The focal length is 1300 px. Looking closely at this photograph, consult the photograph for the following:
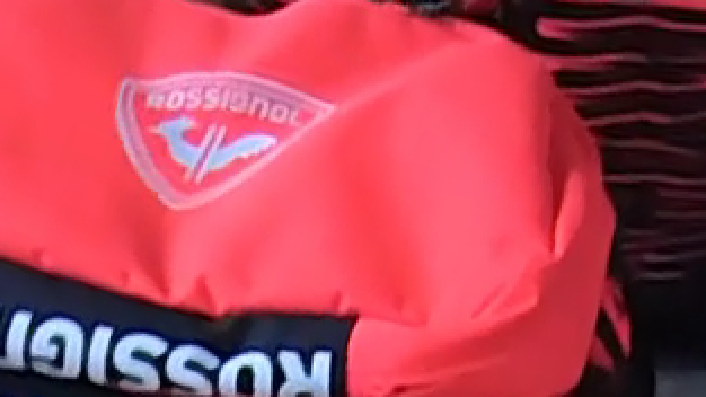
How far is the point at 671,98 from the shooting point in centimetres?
244.3

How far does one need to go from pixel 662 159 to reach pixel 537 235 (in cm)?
189.5

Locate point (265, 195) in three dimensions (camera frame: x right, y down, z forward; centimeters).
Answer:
(-5.2, -0.2, 76.6)

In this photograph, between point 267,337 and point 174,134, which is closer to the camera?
point 267,337

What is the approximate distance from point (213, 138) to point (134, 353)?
0.24 m

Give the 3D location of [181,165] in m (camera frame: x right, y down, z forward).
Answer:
(-0.108, -0.020, 0.826)

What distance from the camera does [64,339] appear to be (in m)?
0.66

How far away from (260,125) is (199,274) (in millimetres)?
185

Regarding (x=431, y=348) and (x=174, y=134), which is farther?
(x=174, y=134)

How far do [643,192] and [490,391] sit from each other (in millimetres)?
1926

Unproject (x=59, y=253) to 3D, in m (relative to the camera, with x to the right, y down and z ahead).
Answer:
(-0.155, 0.029, 0.691)

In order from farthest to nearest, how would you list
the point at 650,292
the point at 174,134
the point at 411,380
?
the point at 650,292 > the point at 174,134 > the point at 411,380

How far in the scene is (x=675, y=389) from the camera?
101.84 inches

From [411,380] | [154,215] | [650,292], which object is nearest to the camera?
[411,380]

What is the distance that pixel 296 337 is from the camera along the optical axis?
65.2 cm

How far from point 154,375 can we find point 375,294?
4.72 inches

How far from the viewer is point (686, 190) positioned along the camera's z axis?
2544 mm

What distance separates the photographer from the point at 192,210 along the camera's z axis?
0.77 m

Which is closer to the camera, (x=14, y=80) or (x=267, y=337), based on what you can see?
(x=267, y=337)

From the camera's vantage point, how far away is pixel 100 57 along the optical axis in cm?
92.7

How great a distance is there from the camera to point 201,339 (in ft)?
2.18

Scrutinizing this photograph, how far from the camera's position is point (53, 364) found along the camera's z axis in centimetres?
66.3

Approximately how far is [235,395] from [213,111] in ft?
0.93
